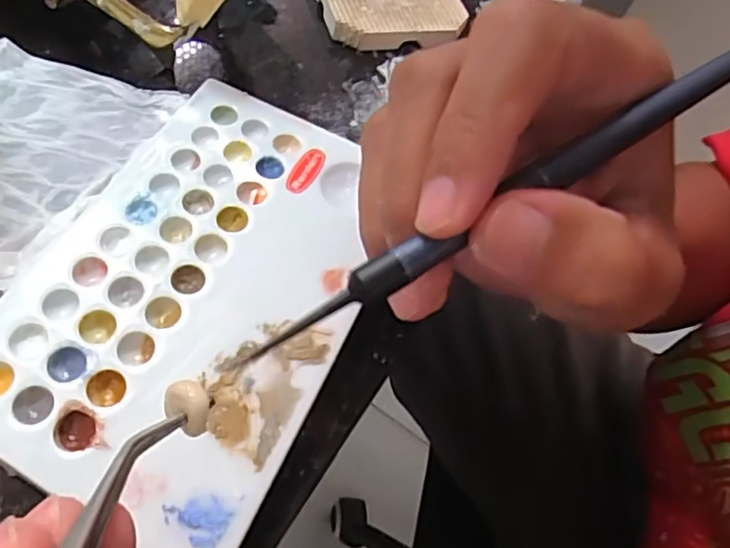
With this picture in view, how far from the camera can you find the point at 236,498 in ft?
0.49

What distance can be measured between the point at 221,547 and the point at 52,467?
4.7 cm

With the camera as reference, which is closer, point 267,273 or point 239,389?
point 239,389

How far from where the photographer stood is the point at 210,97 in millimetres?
221

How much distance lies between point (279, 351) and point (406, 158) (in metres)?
0.07

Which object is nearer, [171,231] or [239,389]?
[239,389]

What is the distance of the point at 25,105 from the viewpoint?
0.692ft

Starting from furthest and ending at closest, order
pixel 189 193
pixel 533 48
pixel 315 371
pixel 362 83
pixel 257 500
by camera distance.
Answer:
pixel 362 83 > pixel 189 193 > pixel 315 371 > pixel 257 500 > pixel 533 48

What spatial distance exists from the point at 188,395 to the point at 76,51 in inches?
8.71

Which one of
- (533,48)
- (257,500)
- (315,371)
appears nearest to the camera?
(533,48)

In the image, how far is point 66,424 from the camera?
149mm

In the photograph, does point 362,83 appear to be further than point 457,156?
Yes

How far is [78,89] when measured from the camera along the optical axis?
0.22 metres

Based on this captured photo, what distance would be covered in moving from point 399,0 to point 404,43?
0.99 inches

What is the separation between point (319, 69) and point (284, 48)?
0.063ft

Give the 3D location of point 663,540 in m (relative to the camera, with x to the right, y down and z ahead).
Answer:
(0.151, 0.138, 0.356)

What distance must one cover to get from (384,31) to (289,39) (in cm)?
4.3

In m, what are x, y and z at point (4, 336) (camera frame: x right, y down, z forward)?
(-0.102, 0.018, 0.154)

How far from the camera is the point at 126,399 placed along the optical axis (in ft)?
0.51

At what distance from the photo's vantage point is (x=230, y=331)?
0.572ft

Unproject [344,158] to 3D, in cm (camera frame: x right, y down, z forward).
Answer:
(-0.9, -4.3, 22.4)

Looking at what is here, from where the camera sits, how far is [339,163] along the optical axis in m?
0.22

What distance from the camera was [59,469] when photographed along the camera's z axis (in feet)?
0.46
